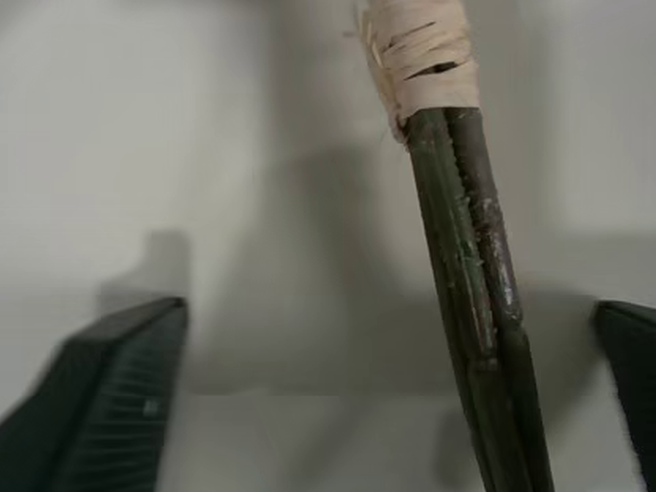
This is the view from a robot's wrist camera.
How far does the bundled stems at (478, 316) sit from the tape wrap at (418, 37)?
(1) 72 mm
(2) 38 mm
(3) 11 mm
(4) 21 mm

2

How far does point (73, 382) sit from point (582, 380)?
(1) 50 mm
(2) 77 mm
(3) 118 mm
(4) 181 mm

2

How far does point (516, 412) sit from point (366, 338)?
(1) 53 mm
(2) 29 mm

2

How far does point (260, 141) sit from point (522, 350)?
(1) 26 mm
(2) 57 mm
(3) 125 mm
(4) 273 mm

2

